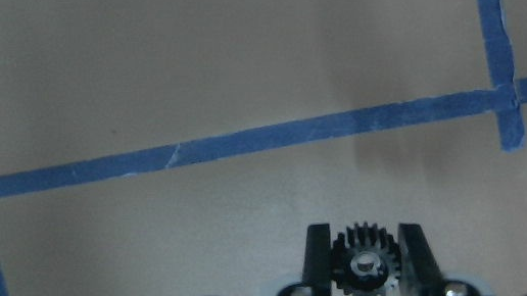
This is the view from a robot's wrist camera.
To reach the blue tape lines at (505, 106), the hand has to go right.
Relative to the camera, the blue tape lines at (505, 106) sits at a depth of 0.186 m.
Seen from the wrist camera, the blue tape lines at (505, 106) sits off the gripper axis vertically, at 0.045 m up.
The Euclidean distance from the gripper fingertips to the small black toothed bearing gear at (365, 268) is 0.022 m.
